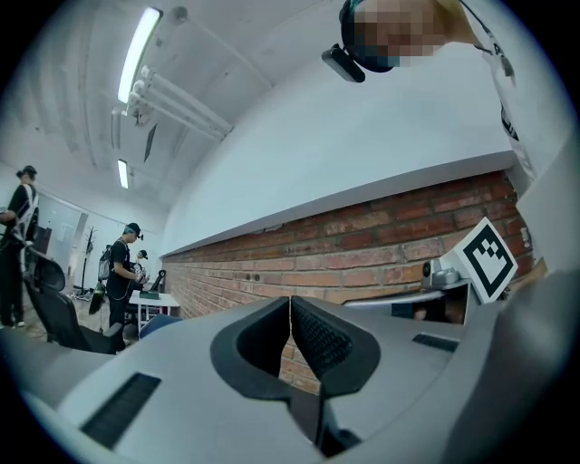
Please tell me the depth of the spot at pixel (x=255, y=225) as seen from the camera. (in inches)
23.7 inches
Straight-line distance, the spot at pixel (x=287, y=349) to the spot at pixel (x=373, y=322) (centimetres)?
57.6 centimetres
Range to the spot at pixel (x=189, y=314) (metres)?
1.076 metres
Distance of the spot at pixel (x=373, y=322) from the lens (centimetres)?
5.8 centimetres
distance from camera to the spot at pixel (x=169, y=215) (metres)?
3.036 metres
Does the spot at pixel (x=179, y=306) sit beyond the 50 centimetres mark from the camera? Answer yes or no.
yes
